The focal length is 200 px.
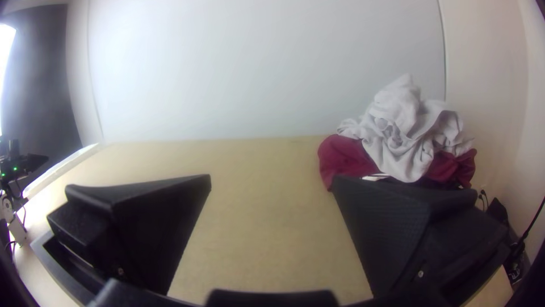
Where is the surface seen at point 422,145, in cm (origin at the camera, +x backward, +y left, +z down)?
(-21.1, -20.6, 2.1)

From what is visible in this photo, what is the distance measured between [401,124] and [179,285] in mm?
351

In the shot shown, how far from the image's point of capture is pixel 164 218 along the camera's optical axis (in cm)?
6.1

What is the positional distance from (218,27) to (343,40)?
1.418 ft

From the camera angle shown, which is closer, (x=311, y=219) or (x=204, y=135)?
(x=311, y=219)

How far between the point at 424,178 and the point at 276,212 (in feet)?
0.762

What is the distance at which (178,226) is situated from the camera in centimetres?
6.9

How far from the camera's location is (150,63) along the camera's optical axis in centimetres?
70.6

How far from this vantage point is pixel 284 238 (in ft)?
0.763

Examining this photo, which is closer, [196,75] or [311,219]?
[311,219]

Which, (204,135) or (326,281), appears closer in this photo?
(326,281)

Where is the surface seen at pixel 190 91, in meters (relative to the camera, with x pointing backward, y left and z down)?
(-0.712, 0.326, -0.152)

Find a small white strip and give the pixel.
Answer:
[374,177]

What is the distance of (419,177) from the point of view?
0.210 meters

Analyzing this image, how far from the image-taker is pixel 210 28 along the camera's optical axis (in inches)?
24.14

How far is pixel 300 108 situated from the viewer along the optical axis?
2.154 feet

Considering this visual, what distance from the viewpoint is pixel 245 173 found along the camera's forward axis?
0.407 metres

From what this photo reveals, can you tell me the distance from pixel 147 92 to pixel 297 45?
2.258ft
